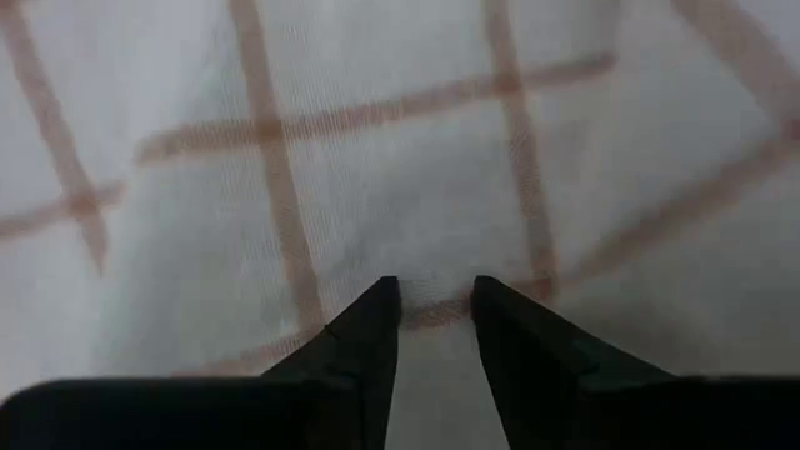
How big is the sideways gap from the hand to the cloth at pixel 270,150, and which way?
Laterally, the cloth at pixel 270,150 lies away from the gripper tips by 4.6 centimeters left.

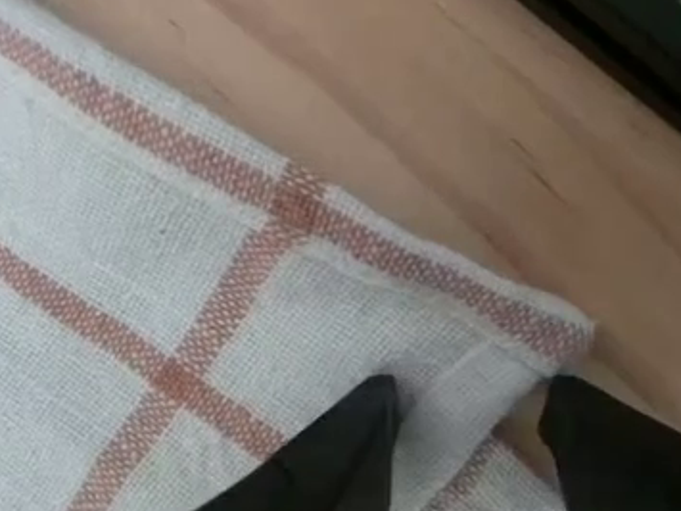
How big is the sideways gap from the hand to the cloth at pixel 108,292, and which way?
Laterally, the cloth at pixel 108,292 lies away from the gripper tips by 7.7 centimeters left.

